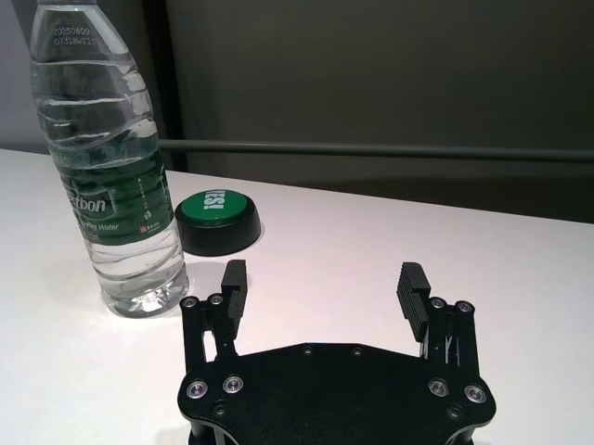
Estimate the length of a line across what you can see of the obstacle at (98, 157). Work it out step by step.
Real size: about 5.7 cm
Endpoints: (56, 167), (158, 144)
Size in pixels = sqrt((158 - 56)^2 + (167 - 144)^2) = 105 px
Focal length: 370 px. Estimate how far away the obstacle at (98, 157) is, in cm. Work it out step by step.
Depth = focal length * real size / size in pixels = 370 * 5.7 / 105 = 20.1 cm
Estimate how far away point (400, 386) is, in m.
0.102
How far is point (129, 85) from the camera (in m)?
0.198
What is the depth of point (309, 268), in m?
0.318
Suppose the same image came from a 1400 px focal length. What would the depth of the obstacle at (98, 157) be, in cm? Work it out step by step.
Depth = focal length * real size / size in pixels = 1400 * 5.7 / 105 = 76.0 cm
